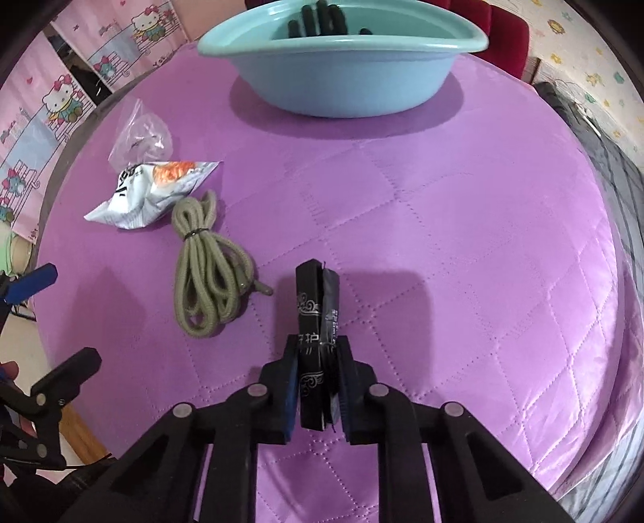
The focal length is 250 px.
(1) depth from camera for the surface at x=290, y=460
No need to be exact.
Solution: Roughly 12 cm from the viewpoint.
(2) Who is nearer to the camera, the basin at x=341, y=77 or the folded black strap at x=316, y=322?
Solution: The folded black strap is nearer.
(3) Estimate how far from the lens the surface at x=202, y=146 is. No need to be exact.
Solution: Looks like 20 cm.
